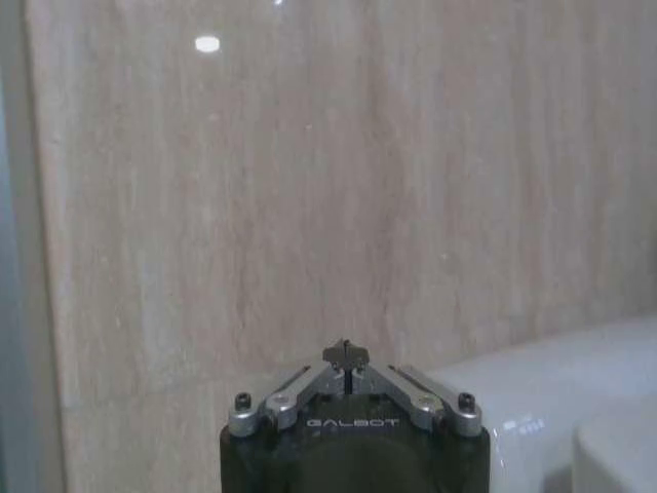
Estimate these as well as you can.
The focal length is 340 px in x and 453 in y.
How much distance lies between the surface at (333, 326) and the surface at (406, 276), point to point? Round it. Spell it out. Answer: four inches
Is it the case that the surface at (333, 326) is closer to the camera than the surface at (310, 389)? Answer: no
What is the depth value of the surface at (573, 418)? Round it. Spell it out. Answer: eleven inches
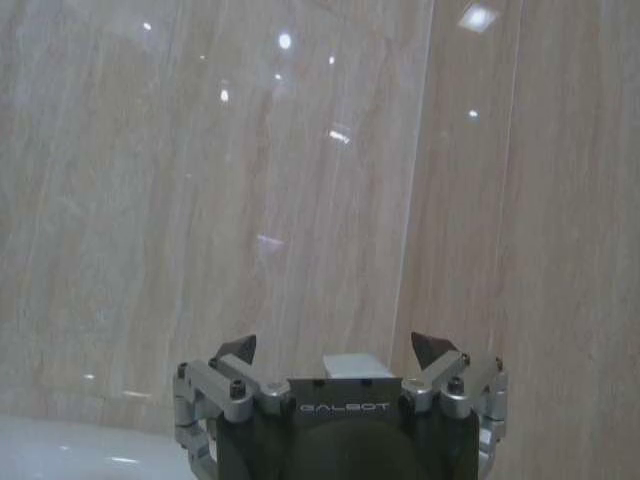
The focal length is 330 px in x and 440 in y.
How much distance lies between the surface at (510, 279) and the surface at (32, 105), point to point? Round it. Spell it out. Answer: twenty-seven inches
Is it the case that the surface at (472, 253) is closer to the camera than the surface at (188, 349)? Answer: yes
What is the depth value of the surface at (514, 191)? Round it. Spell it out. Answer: fourteen inches
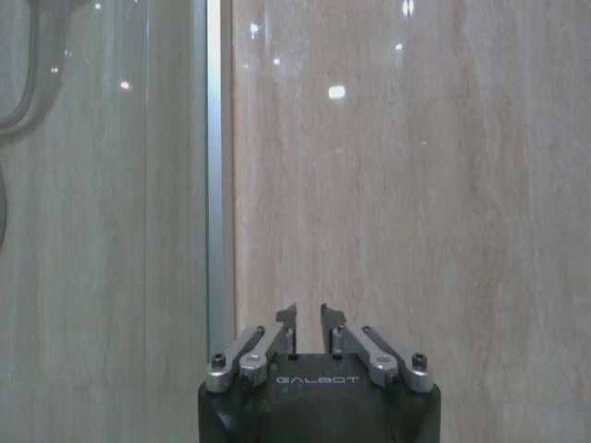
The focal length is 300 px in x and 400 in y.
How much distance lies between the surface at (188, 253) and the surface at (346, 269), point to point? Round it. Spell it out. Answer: nine inches
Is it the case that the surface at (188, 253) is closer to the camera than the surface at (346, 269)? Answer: yes
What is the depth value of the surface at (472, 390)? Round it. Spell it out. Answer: fifteen inches
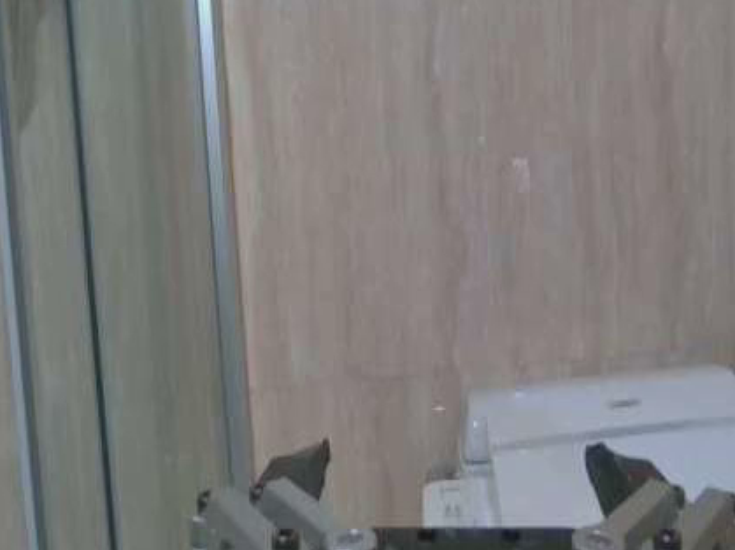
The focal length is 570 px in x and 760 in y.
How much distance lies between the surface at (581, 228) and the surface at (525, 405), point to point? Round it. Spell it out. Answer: eleven inches
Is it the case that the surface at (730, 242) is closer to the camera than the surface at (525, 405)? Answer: no
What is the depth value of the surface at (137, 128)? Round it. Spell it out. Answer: twenty-eight inches
